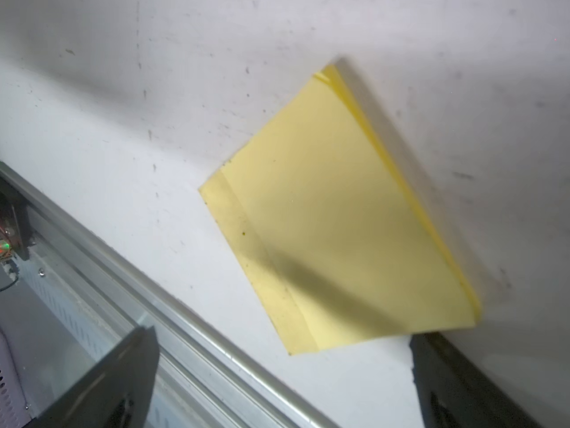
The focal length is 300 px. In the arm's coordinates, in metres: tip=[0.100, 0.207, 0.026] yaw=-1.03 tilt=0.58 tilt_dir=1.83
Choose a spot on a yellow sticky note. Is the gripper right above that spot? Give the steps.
Yellow sticky note: at (350, 268)
Going straight down, the gripper lands at: (311, 300)
Gap right in the image ≈ 0.014 m
Gap up in the image ≈ 0.018 m
Image right, in the arm's axes = (cos(yaw), sin(yaw)) = (cos(-1.03), sin(-1.03)) = (0.515, -0.857)
Image up, in the arm's axes = (-sin(yaw), cos(yaw)) = (0.857, 0.515)
Move = gap right × image right + gap up × image up = 0.014 × (0.515, -0.857) + 0.018 × (0.857, 0.515) = (0.023, -0.003) m
Goal = tip + move = (0.100, 0.207) + (0.023, -0.003) = (0.123, 0.204) m
Distance to move = √(0.023² + (-0.003)²) = 0.023 m
Lined up (within 0.02 m)? 0.023 ≥ 0.02, so no
